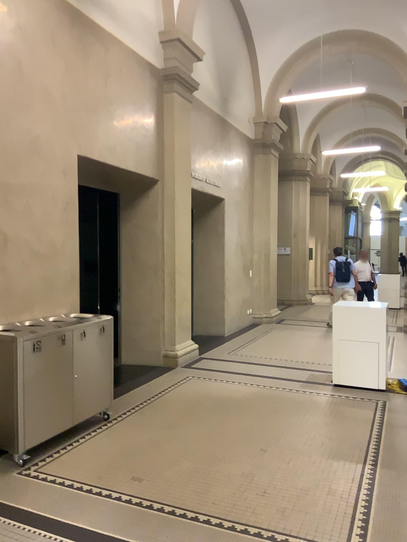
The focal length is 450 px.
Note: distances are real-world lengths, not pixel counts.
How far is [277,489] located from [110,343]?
6.90 ft

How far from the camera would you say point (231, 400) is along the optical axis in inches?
194

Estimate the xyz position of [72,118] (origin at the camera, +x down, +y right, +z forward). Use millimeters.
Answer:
(-1537, -1369, 4723)

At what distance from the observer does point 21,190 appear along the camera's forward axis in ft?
13.4

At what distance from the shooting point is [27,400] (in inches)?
137

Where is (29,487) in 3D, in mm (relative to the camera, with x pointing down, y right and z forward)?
(1550, -1206, 3143)

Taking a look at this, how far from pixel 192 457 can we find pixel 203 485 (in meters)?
0.43

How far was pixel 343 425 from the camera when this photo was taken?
4152 mm

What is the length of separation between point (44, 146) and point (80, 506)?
10.3 ft

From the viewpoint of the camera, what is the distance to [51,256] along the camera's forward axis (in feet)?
14.6

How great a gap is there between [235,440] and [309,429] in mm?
717

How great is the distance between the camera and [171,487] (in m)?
3.10

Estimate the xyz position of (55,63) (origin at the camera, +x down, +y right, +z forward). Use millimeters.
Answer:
(-2022, -1479, 4516)

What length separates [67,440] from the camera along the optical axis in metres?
3.86

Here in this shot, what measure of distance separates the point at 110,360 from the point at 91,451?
3.14ft

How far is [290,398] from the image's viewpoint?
4980 mm

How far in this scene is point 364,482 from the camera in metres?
3.13
